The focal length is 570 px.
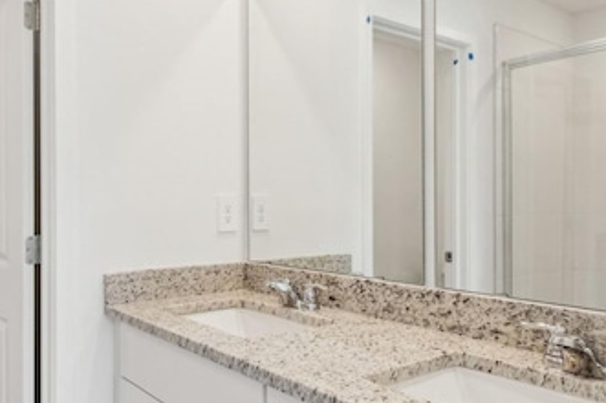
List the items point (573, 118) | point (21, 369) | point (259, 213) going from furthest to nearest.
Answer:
point (259, 213) → point (21, 369) → point (573, 118)

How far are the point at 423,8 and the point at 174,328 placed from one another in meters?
1.06

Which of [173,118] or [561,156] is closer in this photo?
[561,156]

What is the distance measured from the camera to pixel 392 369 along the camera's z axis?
1.15m

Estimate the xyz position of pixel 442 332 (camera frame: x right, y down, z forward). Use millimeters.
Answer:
(330, 324, 1488)

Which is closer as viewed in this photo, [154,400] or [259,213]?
[154,400]

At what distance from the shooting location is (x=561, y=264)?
4.47 feet

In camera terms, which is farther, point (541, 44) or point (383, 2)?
point (383, 2)

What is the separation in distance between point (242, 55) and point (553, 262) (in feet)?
3.96

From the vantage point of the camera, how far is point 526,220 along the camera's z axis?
56.7 inches

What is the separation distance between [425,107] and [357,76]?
0.27 metres

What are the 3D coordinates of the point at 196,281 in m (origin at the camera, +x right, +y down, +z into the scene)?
(-0.36, 0.27, 1.88)

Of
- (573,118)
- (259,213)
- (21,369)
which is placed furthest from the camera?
(259,213)

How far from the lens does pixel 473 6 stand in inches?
60.0

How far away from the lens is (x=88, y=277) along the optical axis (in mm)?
1619

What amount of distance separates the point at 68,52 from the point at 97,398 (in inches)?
40.9

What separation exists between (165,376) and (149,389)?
110mm

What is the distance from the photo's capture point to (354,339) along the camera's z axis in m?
1.38

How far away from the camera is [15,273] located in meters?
1.62

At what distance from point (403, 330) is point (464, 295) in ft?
0.55

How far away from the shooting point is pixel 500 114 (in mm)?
1474

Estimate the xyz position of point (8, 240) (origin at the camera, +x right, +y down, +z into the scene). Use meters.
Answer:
(-0.94, 0.13, 1.67)

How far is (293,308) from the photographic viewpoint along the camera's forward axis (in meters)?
1.71
